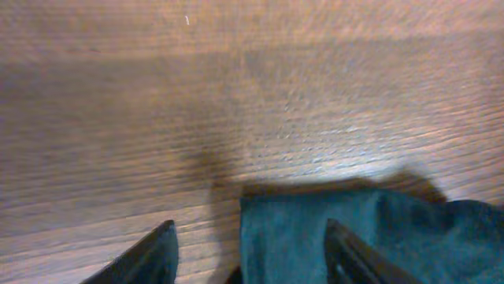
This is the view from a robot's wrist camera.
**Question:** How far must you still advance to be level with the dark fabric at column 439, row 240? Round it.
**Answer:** Around 2 cm to go.

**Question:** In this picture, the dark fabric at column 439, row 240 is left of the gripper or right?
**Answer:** Right, that's it.

